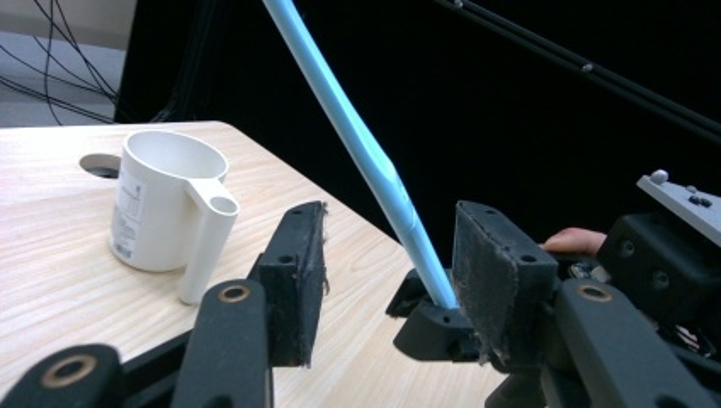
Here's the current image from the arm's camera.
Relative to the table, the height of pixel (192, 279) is 29 mm.
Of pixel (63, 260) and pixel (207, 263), pixel (207, 263) is higher.
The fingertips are 198 mm off the table.
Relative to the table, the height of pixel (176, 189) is 89 mm.
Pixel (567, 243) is 196 mm above the table.
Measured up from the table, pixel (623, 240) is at 216 mm.
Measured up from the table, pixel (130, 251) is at 21 mm.
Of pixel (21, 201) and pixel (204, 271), pixel (204, 271) is higher.
